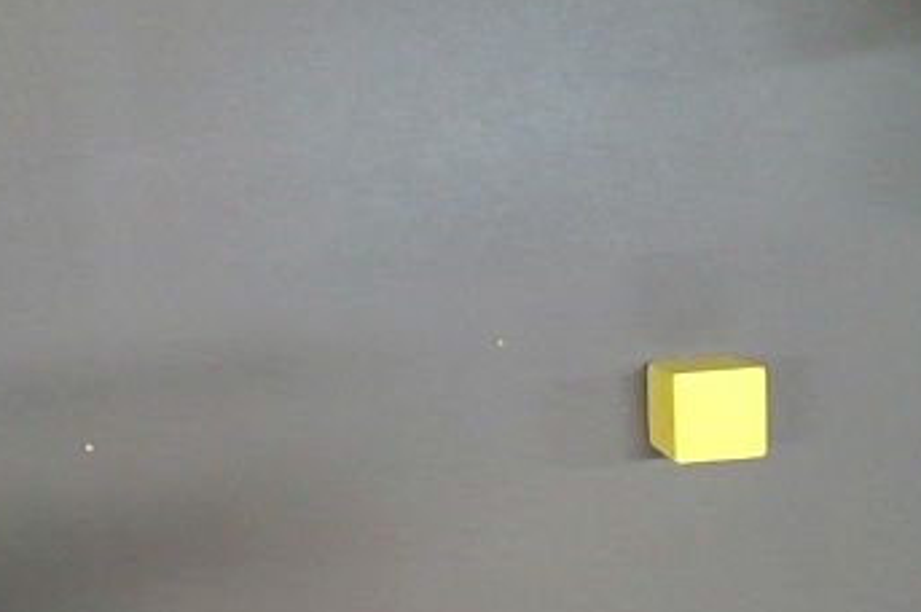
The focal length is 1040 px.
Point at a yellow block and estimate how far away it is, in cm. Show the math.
Pixel: (704, 401)
Endpoints: (648, 410), (766, 410)
Size in the image = 766 − 648 = 118 px
Real size ≈ 6.2 cm
Depth = focal length × real size / size in the image = 1040 × 6.2 / 118 = 54.6 cm
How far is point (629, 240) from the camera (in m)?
0.59
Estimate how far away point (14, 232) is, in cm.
59.2
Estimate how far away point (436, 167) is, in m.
0.58
